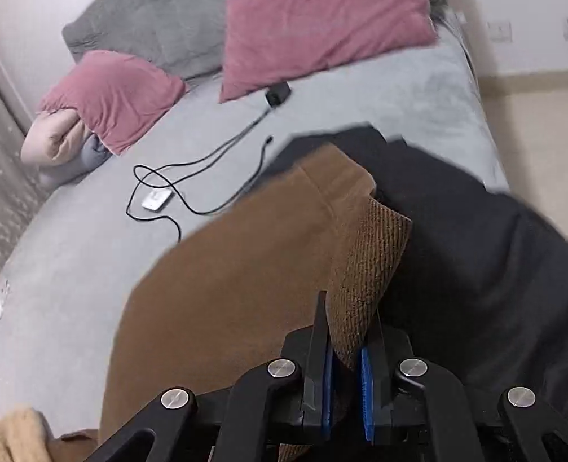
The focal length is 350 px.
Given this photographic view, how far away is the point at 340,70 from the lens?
2.606ft

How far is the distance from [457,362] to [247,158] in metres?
0.580

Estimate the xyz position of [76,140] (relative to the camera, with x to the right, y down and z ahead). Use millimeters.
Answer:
(-805, -318, 1123)

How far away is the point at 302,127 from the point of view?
0.647m

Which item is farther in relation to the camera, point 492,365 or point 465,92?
point 465,92

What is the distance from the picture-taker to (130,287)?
1.789 ft

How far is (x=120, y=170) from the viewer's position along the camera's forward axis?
1.015 meters

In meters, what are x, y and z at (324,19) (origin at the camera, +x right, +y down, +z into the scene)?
(0.090, -0.577, 0.825)

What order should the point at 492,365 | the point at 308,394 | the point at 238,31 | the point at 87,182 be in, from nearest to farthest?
1. the point at 308,394
2. the point at 492,365
3. the point at 238,31
4. the point at 87,182

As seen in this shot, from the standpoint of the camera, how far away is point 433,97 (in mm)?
548

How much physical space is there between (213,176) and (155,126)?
0.663 m

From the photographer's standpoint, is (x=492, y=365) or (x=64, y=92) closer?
(x=492, y=365)

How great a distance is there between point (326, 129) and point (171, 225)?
33.0cm

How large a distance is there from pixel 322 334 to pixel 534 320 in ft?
0.299

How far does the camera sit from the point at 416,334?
13.8 cm

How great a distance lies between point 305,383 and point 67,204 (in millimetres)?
1295

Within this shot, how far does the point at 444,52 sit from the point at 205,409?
0.842 metres

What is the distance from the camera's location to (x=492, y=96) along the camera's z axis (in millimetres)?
1138

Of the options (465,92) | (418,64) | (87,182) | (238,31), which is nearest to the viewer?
(465,92)

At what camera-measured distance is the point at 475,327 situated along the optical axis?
127 mm

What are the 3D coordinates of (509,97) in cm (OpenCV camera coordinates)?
(88.9, -53.9, 111.2)

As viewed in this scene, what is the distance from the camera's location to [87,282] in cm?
63.3
